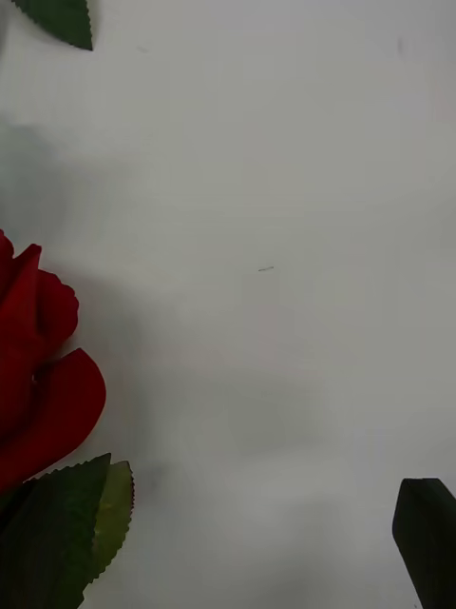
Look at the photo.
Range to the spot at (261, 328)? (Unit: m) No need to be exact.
~0.14m
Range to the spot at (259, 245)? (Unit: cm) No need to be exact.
~15cm
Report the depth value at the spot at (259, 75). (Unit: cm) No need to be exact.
~15cm
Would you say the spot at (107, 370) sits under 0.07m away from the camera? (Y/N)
N
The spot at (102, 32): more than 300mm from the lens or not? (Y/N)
N
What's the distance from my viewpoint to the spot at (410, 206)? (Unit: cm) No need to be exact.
~14cm
